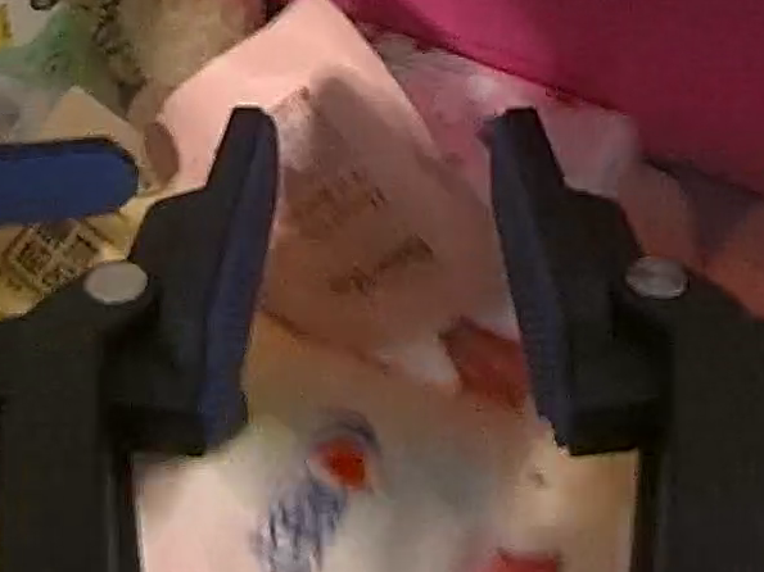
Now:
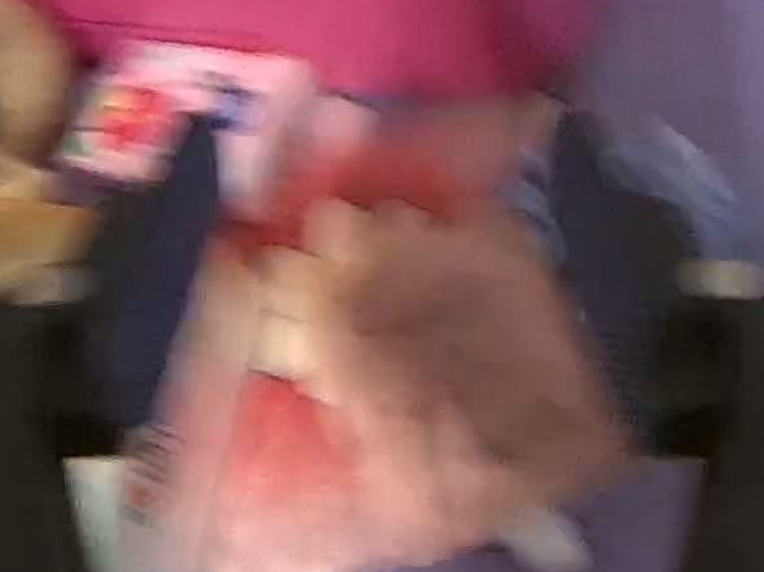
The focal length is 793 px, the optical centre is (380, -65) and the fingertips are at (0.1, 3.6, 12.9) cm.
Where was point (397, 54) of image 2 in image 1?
[762, 139]
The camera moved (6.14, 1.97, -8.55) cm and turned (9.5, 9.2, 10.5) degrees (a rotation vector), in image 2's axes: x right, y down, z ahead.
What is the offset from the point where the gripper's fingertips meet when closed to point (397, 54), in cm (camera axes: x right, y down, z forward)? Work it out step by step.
In image 1: (762, 139)
Lens distortion: too large to triangulate
Depth ≈ 23.3 cm
Right of the camera = (x - centre x) · depth / focal length = (397 - 380) · 23.3 / 793 = 0.5 cm
Down from the camera = (y - centre y) · depth / focal length = (54 - (-65)) · 23.3 / 793 = 3.5 cm
From the fingertips = (right, down, depth) - fingertips = (0.5, 3.5, 23.3) - (0.1, 3.6, 12.9) = (0.4, -0.1, 10.4) cm
Would closing now pinch that exact spot? no
